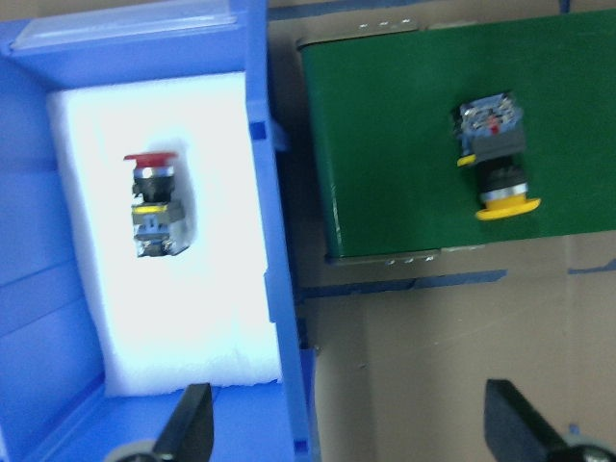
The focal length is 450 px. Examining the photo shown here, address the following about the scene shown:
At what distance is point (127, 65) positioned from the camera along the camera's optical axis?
0.338 m

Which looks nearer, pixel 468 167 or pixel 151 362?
pixel 468 167

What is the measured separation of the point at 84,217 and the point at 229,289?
134 mm

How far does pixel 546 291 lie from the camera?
399 mm

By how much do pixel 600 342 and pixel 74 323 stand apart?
459mm

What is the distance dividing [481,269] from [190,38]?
302 millimetres

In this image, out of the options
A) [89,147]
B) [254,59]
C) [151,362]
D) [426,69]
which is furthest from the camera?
[151,362]

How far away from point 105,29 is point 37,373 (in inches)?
9.78

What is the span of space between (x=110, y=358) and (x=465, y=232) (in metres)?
0.313

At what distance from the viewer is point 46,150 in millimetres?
354

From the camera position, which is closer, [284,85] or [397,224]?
[397,224]

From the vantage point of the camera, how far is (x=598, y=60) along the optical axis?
302mm

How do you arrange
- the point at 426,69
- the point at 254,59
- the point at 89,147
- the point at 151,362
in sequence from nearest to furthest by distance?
1. the point at 254,59
2. the point at 426,69
3. the point at 89,147
4. the point at 151,362

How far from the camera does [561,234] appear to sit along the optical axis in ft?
1.048

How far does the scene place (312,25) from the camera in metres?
0.364

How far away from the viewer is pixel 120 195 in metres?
0.369

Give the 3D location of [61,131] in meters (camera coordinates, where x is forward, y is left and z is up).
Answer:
(0.361, 0.206, 0.080)

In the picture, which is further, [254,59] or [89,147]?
[89,147]

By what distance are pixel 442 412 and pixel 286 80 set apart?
13.14 inches

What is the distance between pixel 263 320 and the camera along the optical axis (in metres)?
0.380

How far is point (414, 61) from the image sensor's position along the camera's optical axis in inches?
12.04

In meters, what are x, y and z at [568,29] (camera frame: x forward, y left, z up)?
(0.300, -0.170, 0.136)

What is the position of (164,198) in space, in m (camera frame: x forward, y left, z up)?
(0.340, 0.115, 0.025)
